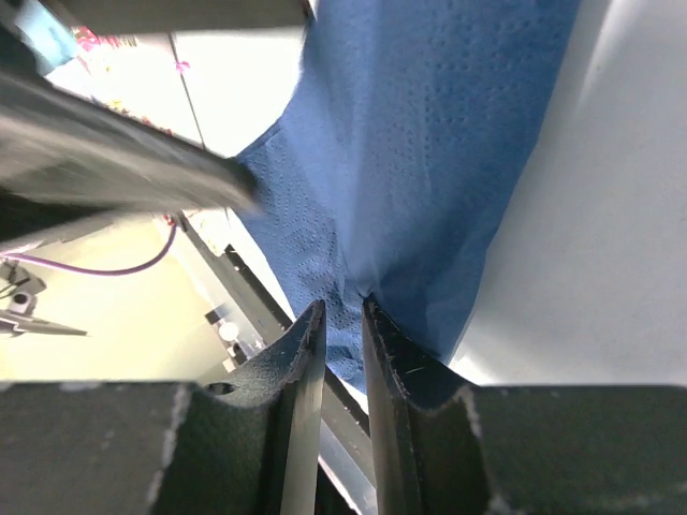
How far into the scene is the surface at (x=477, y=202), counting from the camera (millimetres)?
I'd estimate 88 millimetres.
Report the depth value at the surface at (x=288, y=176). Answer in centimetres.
I'd estimate 13.9 centimetres.
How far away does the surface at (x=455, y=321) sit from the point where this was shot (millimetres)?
I'd say 118 millimetres.
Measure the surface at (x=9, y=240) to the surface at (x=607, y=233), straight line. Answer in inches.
I get 5.0 inches.
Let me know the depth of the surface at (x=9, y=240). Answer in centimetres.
Approximately 9.6 centimetres.
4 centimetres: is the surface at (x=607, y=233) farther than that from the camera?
yep
